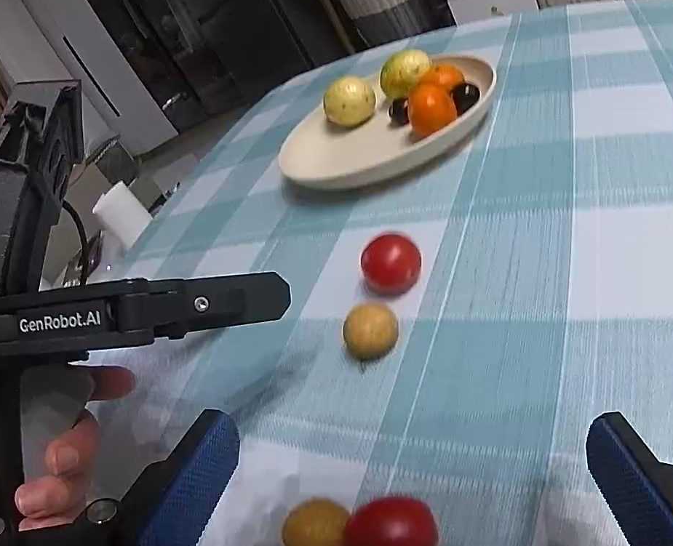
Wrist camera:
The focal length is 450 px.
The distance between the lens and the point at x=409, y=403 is 0.186 m.
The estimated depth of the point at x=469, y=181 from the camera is 0.274 m.
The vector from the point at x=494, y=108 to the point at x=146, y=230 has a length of 0.435 m.
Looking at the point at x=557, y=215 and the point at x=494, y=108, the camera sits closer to the point at x=557, y=215.
